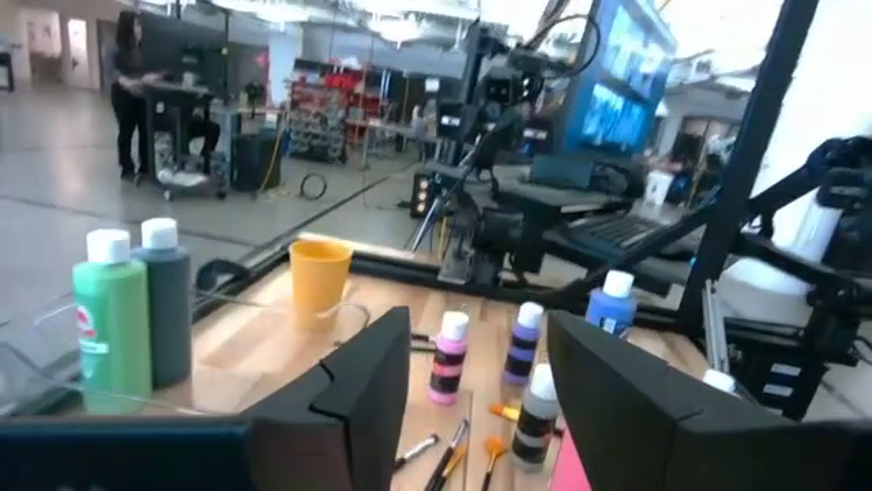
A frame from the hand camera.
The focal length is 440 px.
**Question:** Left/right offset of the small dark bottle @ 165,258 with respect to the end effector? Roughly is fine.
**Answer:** 26 cm left.

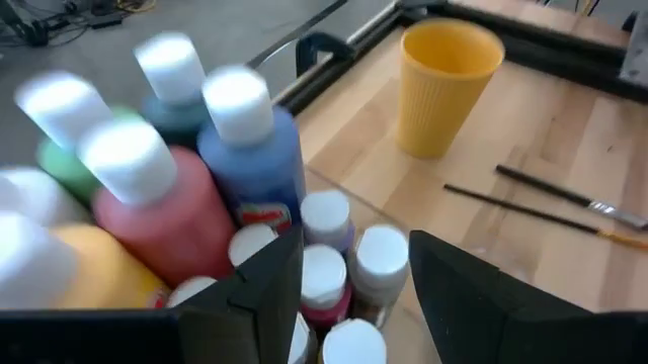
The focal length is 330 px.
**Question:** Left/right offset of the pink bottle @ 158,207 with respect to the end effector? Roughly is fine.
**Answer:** 8 cm left.

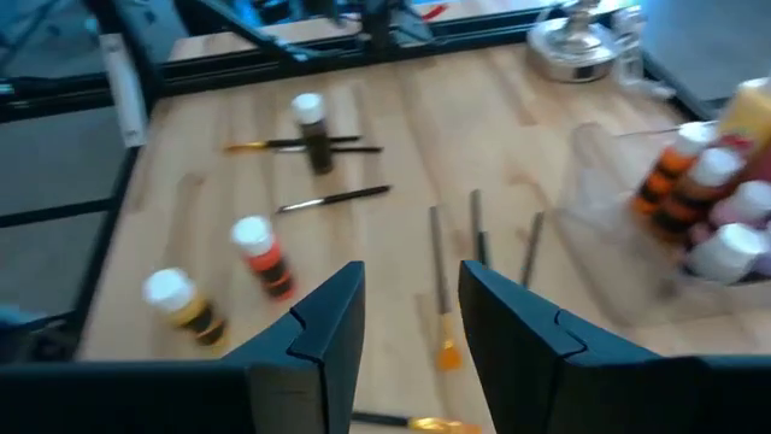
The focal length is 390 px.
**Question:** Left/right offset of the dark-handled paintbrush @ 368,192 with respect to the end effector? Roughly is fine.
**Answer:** 3 cm left.

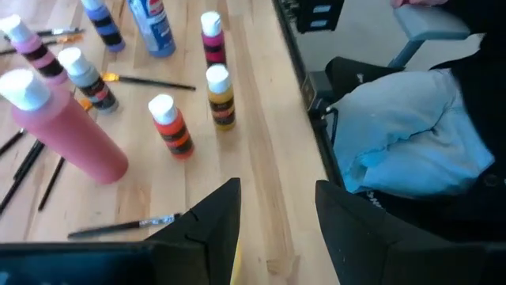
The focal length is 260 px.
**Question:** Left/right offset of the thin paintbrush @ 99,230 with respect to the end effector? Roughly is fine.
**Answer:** 20 cm left.

